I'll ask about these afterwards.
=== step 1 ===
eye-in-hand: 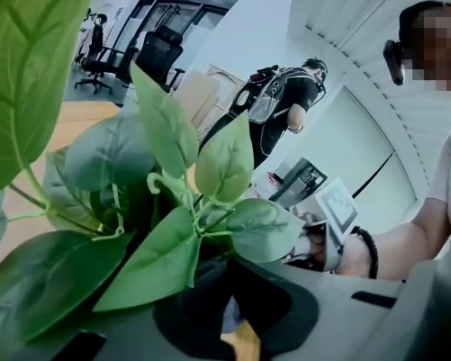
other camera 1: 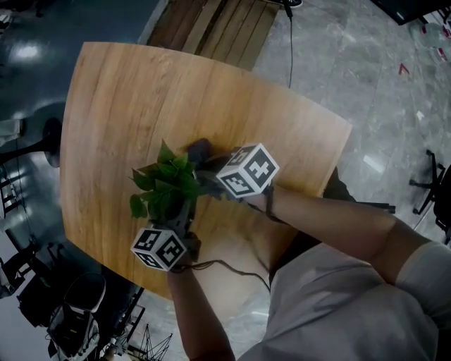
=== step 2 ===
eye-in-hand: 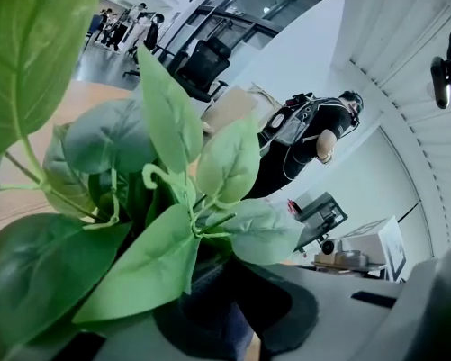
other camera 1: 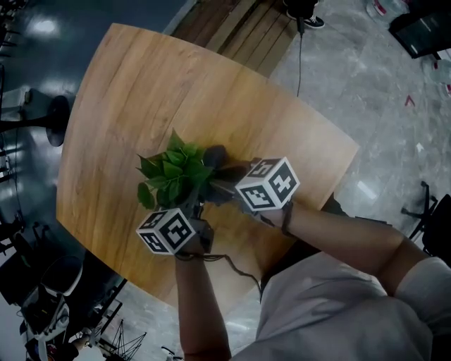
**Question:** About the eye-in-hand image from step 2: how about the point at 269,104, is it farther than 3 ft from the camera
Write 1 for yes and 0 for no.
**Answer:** 1

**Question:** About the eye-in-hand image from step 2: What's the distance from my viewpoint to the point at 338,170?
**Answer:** It's roughly 6.5 ft from the lens.

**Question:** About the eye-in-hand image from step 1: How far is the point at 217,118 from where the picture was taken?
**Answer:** Roughly 7.1 ft.

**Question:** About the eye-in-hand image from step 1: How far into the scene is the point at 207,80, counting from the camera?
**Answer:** 6.7 ft.

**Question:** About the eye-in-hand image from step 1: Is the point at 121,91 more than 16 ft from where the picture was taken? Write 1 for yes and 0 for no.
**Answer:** 0

